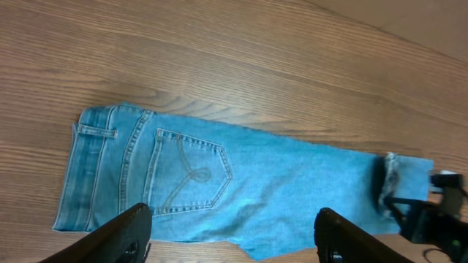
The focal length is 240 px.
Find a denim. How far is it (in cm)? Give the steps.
Position in the image: (236, 183)
Opposite edges: (68, 163), (378, 209)
Apparent size = √((378 − 68)² + (209 − 163)²) = 313 px
Physical size ≈ 62.8 cm
Distance = focal length × physical size / apparent size = 240 × 62.8 / 313 = 48.2 cm
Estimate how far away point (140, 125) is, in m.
0.396
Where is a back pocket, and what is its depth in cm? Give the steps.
Position in the image: (189, 172)
Opposite edges: (149, 170), (225, 187)
Apparent size = √((225 − 149)² + (187 − 170)²) = 78 px
Physical size ≈ 13.9 cm
Distance = focal length × physical size / apparent size = 240 × 13.9 / 78 = 42.8 cm
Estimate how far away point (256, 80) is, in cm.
46.3
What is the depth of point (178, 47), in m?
0.421
